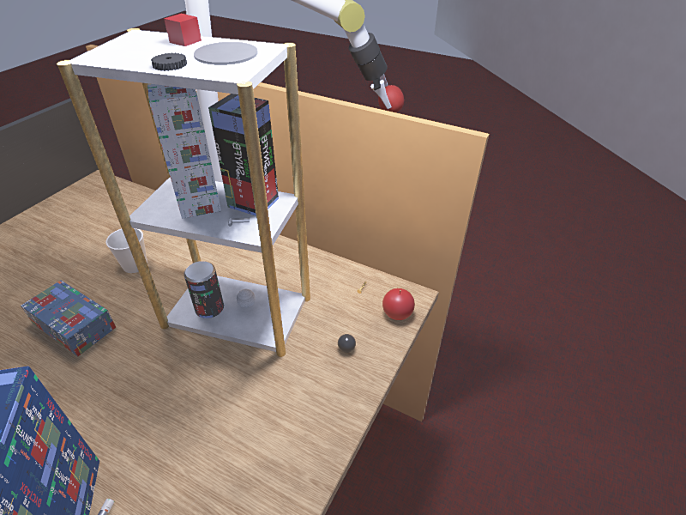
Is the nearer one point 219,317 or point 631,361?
point 219,317

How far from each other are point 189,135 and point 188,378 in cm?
49.0

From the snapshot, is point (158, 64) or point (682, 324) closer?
point (158, 64)

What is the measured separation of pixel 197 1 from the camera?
2.994 feet

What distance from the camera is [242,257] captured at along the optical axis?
1.231m

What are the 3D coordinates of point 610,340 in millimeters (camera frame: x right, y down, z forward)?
(1178, 365, 2048)

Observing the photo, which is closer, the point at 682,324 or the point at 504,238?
the point at 682,324

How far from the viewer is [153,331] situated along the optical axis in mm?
1043

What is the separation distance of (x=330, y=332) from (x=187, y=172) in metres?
0.463

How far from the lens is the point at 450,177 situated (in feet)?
3.534

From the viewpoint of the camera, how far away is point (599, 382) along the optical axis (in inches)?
74.30

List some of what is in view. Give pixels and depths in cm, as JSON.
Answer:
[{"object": "coaster", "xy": [225, 53], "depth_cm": 69.1}, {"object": "box", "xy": [184, 148], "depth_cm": 78.0}, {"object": "ball", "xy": [346, 342], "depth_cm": 97.8}]

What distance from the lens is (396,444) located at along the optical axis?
168.8 cm

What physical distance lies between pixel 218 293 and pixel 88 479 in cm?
41.2

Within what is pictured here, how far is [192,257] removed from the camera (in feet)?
3.676

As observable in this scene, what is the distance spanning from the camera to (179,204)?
84.2cm

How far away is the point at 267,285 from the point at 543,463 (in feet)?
4.383

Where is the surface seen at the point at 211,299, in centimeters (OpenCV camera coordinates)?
(-28.8, 9.3, 101.7)
